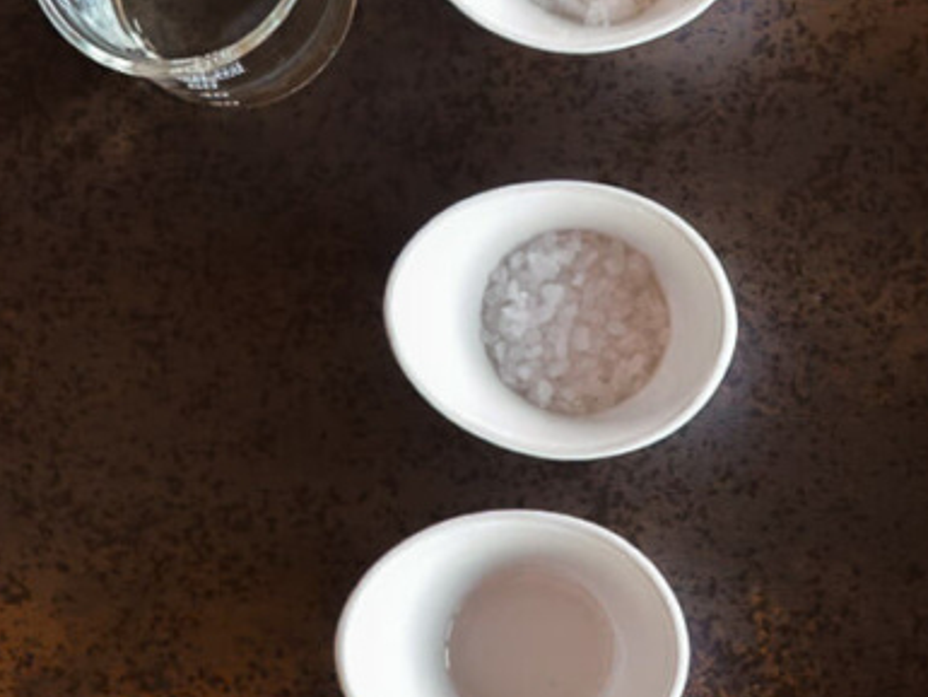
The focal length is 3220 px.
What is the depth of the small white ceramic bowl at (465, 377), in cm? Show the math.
Opposite edges: (382, 315), (739, 317)
Actual size ≈ 7.5 cm
Size in pixels = sqrt((739 - 382)^2 + (317 - 315)^2) = 357 px
Distance = focal length * actual size / size in pixels = 3220 * 7.5 / 357 = 67.6 cm
